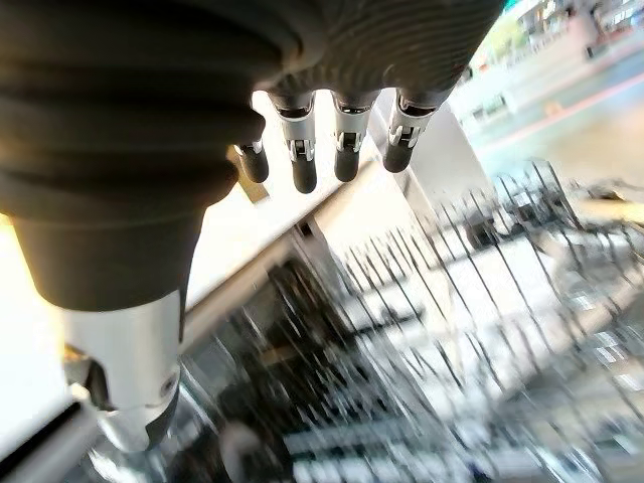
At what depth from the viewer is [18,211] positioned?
50 millimetres

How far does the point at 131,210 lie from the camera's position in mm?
53

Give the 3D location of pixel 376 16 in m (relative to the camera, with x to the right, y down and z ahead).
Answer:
(0.014, -0.050, 0.066)

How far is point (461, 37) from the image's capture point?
0.247 ft

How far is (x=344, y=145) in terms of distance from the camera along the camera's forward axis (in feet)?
0.536

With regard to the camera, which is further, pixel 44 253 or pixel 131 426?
pixel 131 426

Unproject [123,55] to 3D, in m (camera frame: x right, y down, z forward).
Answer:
(-0.025, -0.027, 0.044)

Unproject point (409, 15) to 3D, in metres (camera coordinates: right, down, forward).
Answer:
(0.021, -0.050, 0.066)

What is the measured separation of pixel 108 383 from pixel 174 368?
1.5 centimetres

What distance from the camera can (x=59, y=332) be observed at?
0.066 metres

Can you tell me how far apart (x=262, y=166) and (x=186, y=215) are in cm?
11.6

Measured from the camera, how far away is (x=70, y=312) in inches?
2.44

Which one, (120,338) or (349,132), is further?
(349,132)

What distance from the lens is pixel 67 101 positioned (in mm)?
44

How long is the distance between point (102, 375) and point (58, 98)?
0.182ft

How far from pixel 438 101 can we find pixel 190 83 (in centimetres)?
9.2

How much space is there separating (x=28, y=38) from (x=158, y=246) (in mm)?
34

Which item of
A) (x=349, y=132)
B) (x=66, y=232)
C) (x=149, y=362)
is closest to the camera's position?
(x=66, y=232)

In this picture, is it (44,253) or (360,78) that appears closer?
(44,253)

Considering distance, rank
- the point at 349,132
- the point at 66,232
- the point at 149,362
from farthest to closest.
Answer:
the point at 349,132 > the point at 149,362 > the point at 66,232

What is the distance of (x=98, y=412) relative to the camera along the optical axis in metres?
0.075

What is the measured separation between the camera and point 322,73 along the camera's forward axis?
8.6 centimetres
